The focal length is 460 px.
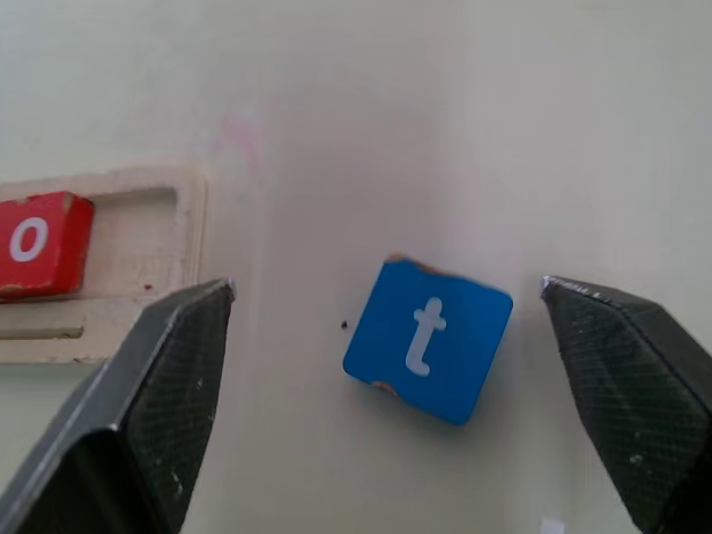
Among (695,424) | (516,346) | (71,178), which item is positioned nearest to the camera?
(695,424)

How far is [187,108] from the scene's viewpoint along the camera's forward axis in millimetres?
149

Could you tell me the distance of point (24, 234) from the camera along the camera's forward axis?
0.134 metres

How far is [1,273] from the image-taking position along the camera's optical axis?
0.132m

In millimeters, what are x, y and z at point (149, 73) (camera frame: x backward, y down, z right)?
(-157, -68, -72)

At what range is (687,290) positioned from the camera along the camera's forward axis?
0.106 metres

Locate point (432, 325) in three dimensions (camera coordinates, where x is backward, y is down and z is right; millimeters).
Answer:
(-104, 13, 17)

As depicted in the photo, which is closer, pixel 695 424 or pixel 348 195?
pixel 695 424

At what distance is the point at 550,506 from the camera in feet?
0.317

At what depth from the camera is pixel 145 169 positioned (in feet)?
0.471

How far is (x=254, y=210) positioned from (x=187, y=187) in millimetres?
24

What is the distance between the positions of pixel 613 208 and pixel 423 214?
0.153 feet

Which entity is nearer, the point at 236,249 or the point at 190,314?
the point at 190,314

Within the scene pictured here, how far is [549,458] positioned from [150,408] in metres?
0.083

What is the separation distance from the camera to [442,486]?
10.2cm

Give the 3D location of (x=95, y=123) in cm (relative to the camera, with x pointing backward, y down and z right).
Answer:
(-15.5, -5.0, -9.0)

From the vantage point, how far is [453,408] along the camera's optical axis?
9.8cm

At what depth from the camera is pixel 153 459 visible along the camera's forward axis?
6.1 centimetres

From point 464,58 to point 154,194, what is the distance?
10.2 cm

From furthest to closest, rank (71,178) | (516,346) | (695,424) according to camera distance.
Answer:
(71,178), (516,346), (695,424)

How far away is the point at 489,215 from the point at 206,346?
77 millimetres

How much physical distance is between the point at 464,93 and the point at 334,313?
7.3 cm

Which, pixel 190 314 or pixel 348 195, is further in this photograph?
pixel 348 195
